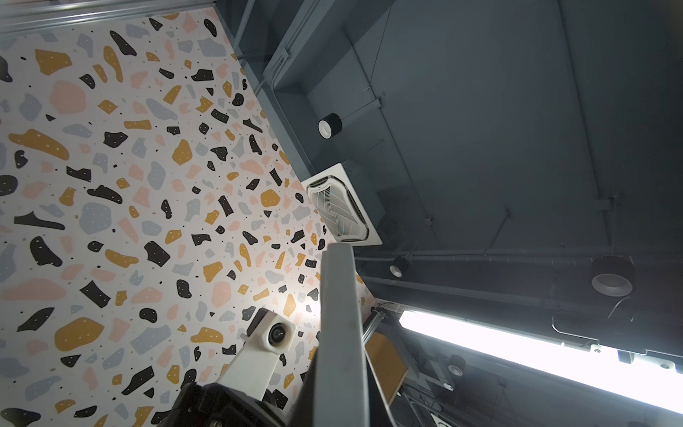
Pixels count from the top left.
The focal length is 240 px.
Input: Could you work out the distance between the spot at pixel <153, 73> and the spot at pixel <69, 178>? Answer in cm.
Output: About 28.4 cm.
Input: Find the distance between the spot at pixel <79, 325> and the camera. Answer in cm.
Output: About 47.6 cm.
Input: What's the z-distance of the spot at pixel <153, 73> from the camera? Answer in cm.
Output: About 57.3 cm.
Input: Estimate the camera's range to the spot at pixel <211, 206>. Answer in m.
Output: About 0.648 m.
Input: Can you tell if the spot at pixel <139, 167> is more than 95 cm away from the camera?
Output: No.
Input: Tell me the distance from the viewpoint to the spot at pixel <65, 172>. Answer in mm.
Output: About 480 mm.
